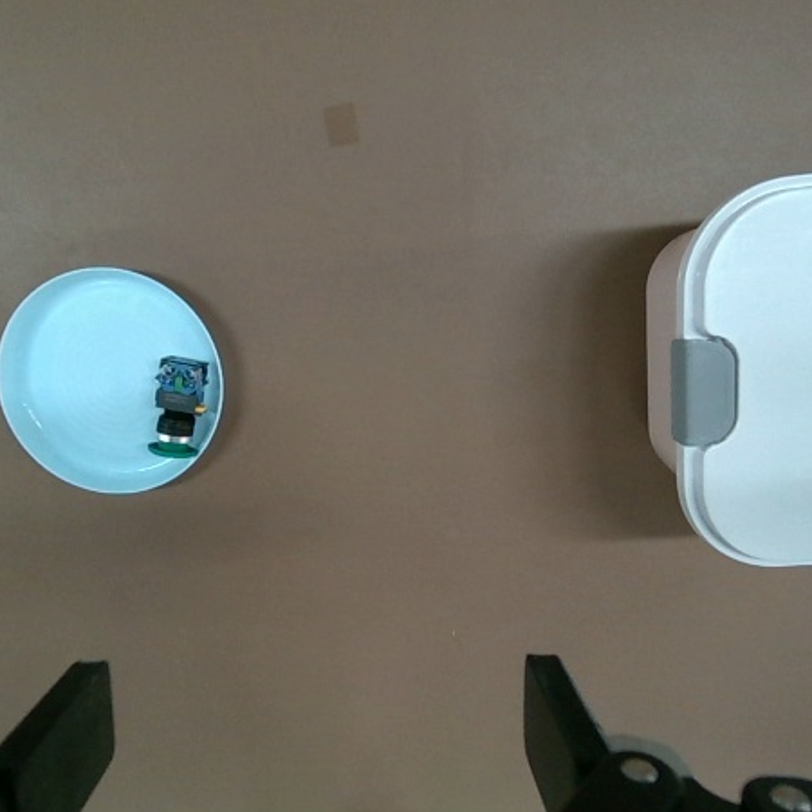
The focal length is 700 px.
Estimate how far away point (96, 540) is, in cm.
60.9
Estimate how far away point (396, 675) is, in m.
0.626
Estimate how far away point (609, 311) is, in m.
0.556
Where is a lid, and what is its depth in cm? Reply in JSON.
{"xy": [807, 286], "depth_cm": 39.9}
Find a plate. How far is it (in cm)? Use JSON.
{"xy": [85, 343], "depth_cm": 57.1}
